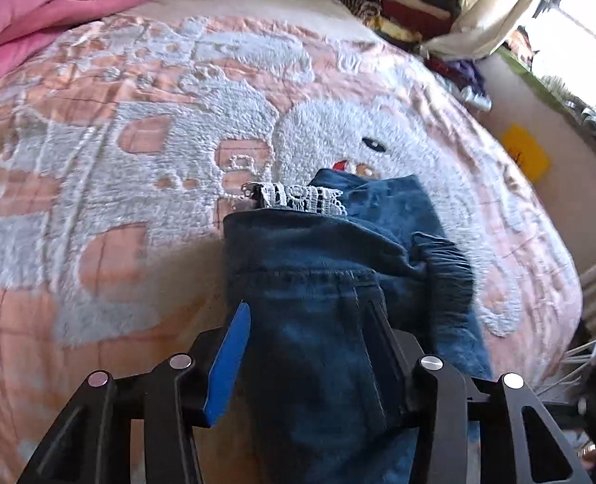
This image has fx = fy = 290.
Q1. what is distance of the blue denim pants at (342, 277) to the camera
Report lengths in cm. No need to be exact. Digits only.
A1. 14

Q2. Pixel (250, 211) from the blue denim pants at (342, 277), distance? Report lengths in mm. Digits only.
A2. 59

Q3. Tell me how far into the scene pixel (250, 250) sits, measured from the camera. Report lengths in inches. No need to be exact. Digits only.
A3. 6

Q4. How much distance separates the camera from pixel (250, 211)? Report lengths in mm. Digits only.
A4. 153

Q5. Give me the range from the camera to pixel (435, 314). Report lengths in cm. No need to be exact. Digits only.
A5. 14

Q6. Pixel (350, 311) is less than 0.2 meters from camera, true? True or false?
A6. True.

